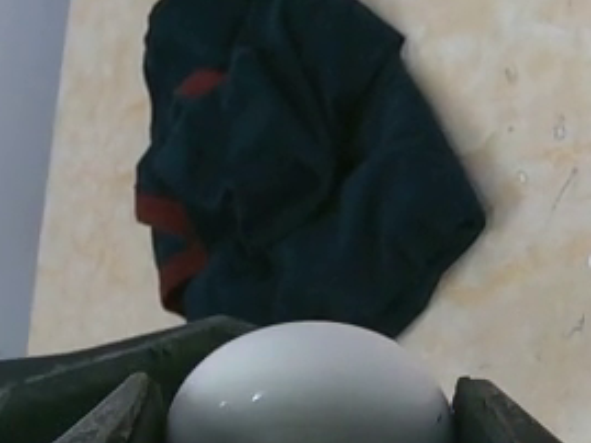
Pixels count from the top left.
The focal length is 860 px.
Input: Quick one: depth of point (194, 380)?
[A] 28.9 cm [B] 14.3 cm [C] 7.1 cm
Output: B
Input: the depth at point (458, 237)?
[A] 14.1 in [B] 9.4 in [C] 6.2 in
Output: A
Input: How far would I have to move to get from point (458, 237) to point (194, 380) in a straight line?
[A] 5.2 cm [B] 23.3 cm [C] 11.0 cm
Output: B
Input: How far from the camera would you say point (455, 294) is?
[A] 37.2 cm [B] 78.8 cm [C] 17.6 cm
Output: A
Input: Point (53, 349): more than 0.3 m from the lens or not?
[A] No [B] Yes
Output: B
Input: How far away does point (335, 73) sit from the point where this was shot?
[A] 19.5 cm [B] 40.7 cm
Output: B
